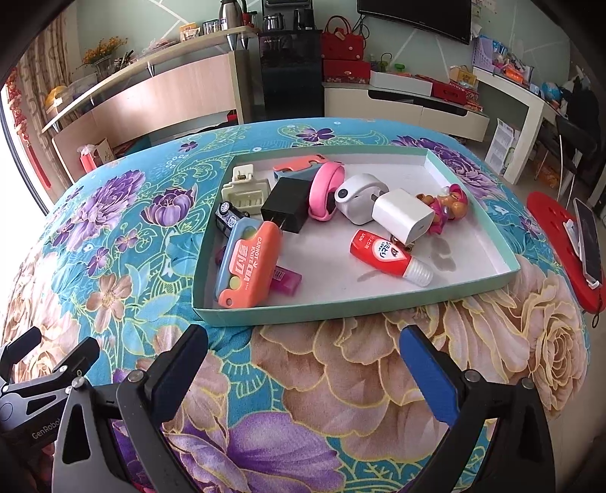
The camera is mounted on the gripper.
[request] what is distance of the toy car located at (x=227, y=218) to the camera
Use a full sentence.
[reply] The toy car located at (x=227, y=218) lies at roughly 8.0 inches from the camera.
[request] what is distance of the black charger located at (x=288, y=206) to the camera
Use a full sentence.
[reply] The black charger located at (x=288, y=206) lies at roughly 8.3 inches from the camera.
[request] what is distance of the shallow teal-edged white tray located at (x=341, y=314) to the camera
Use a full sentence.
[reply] The shallow teal-edged white tray located at (x=341, y=314) lies at roughly 6.4 inches from the camera.
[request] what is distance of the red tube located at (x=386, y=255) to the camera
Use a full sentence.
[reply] The red tube located at (x=386, y=255) lies at roughly 7.1 inches from the camera.
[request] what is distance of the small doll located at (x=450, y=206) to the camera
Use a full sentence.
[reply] The small doll located at (x=450, y=206) lies at roughly 8.0 inches from the camera.
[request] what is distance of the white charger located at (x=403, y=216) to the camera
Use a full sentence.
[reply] The white charger located at (x=403, y=216) lies at roughly 6.8 inches from the camera.
